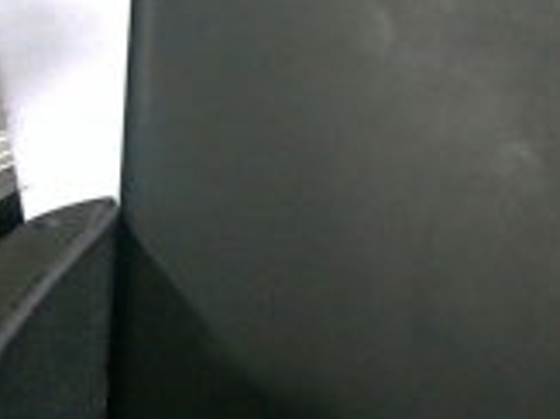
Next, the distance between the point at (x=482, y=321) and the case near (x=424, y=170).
0.017 m

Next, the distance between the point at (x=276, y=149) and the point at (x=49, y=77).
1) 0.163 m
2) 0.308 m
2

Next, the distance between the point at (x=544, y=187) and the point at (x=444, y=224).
0.012 m

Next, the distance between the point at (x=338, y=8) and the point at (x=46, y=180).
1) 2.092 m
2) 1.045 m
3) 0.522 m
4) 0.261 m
4

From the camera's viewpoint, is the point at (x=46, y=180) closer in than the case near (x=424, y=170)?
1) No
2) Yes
1

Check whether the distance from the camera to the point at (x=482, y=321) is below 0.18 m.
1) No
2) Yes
2

